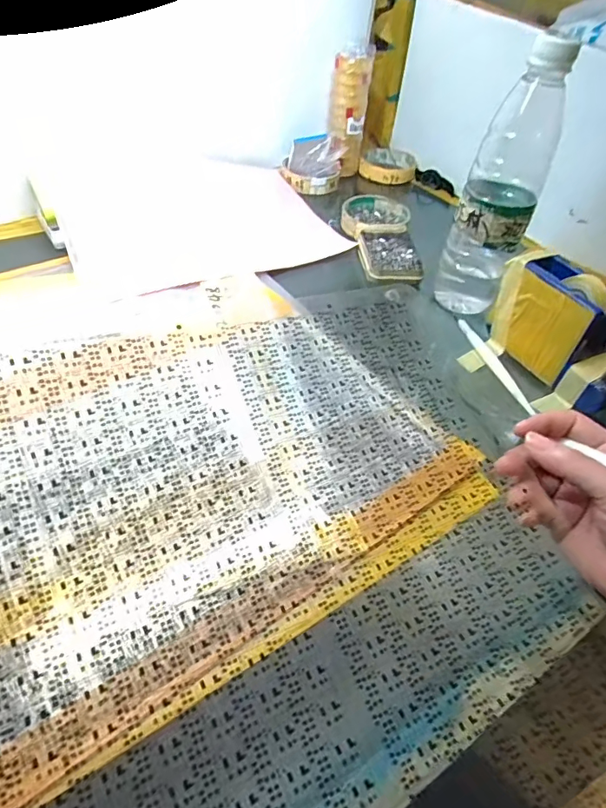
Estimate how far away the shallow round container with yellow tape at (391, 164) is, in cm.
74.4
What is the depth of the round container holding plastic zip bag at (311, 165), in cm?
67.9
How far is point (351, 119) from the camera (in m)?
0.661
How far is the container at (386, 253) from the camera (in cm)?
56.1
